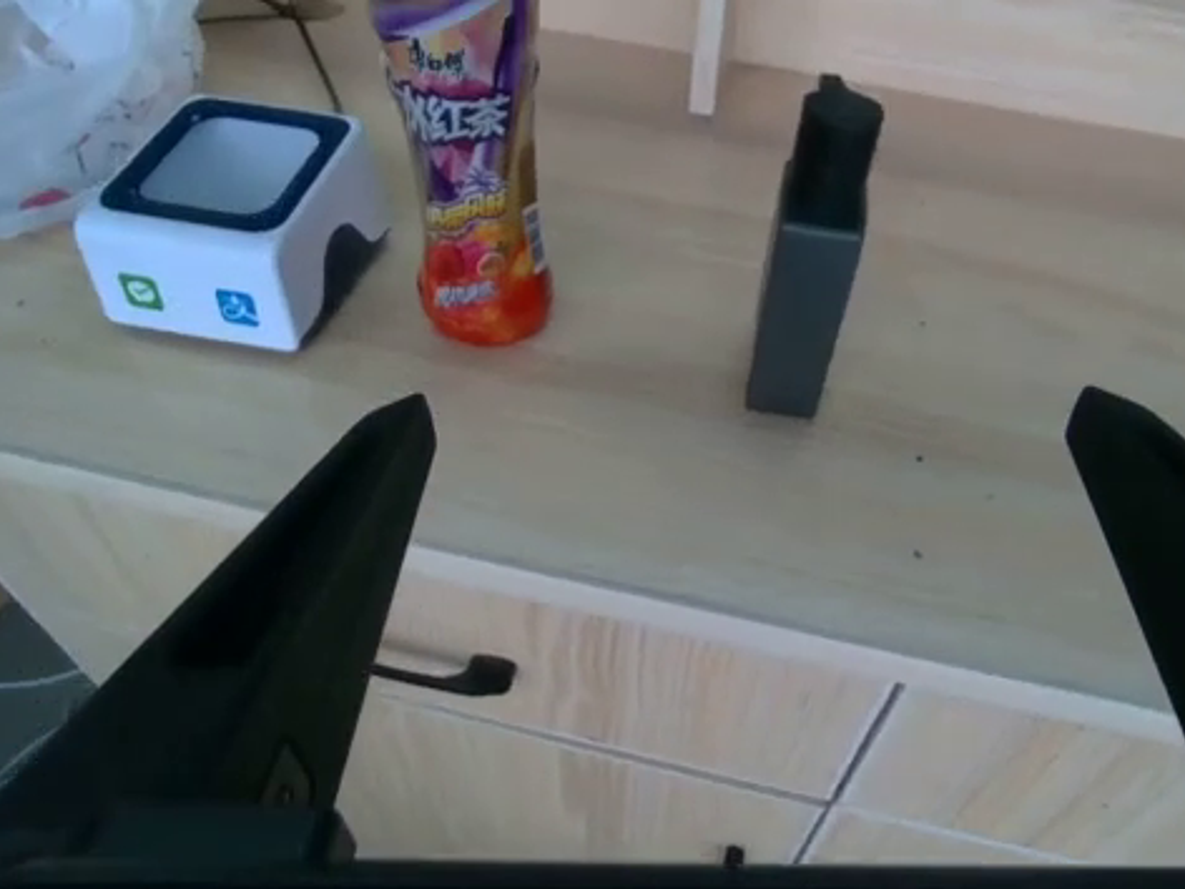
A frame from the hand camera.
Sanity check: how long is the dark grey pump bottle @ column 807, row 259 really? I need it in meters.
0.139 m end to end.
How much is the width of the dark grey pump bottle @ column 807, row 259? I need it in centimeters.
I'd put it at 3.4 cm.
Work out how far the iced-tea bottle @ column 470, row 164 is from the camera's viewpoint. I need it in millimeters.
Approximately 331 mm.
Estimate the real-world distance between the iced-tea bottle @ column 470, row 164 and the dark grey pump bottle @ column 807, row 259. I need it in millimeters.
~141 mm
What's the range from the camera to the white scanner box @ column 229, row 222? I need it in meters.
About 0.358 m from the camera.
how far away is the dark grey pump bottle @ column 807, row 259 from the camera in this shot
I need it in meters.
The camera is 0.322 m from the dark grey pump bottle @ column 807, row 259.
